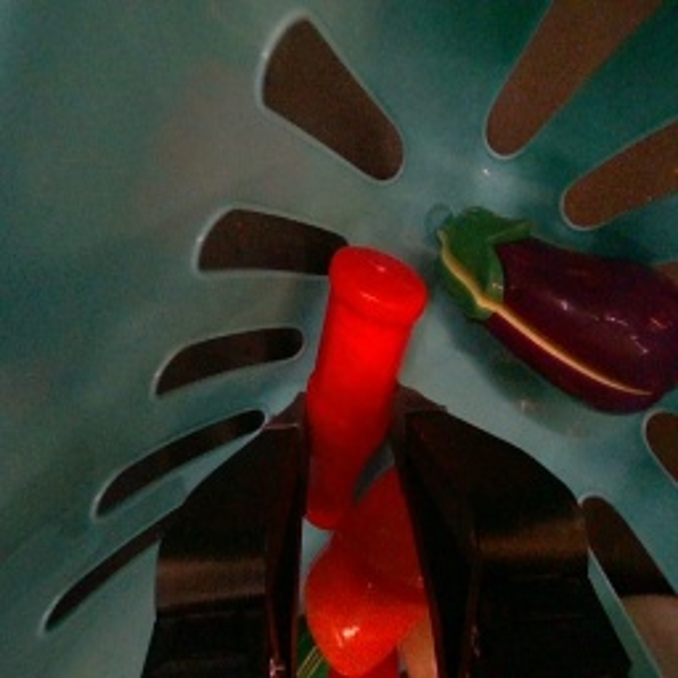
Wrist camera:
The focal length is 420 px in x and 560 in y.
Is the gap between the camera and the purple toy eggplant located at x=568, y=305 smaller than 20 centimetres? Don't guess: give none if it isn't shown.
yep
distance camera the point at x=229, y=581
around 6.9 centimetres
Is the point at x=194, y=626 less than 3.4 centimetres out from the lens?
nope
